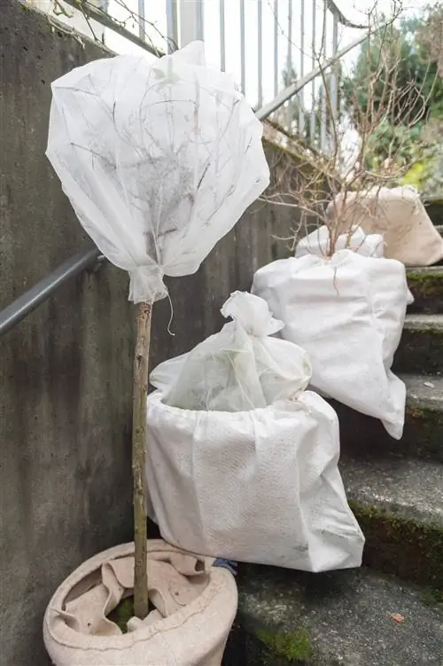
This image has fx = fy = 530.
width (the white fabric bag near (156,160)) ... 42.2 cm.
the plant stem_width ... 2.8 cm.
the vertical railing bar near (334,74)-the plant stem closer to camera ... The plant stem.
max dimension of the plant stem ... 65.4 cm.
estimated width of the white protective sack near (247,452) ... 46.0 cm.
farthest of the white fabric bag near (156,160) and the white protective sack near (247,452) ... The white protective sack.
